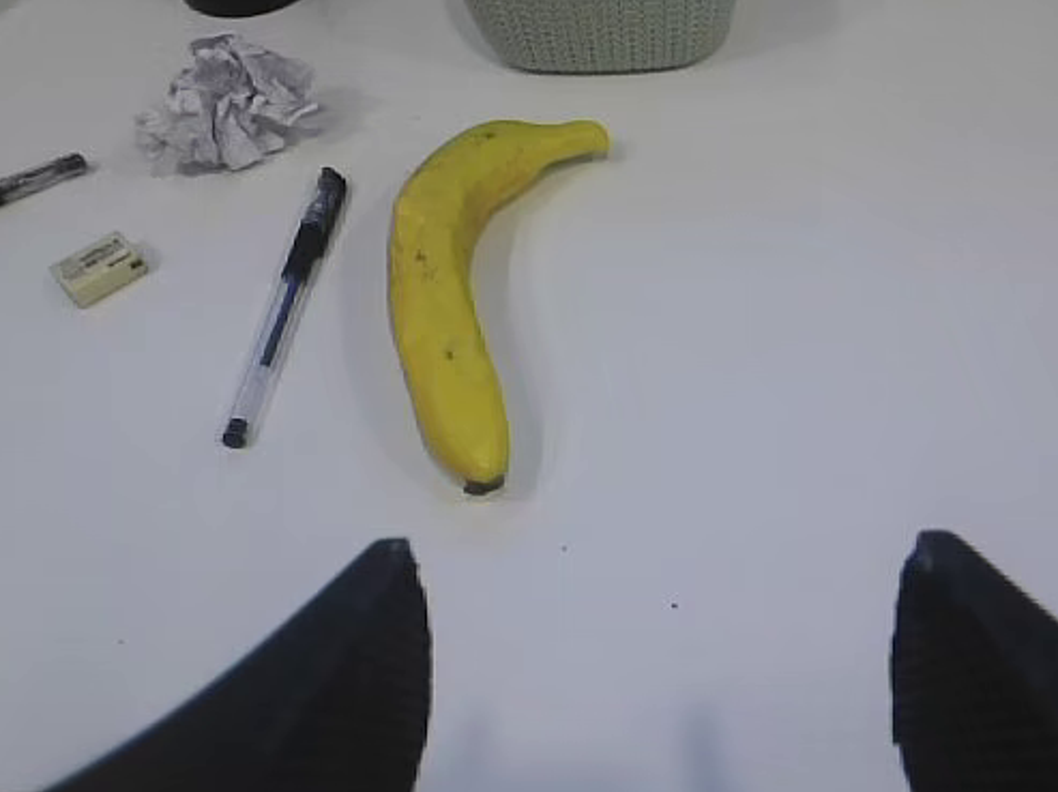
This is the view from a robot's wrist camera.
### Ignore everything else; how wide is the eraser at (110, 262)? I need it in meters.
0.022 m.

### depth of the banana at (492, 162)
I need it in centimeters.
45.5 cm.

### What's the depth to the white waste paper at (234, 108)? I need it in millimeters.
488 mm.

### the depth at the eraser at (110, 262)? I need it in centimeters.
45.0 cm.

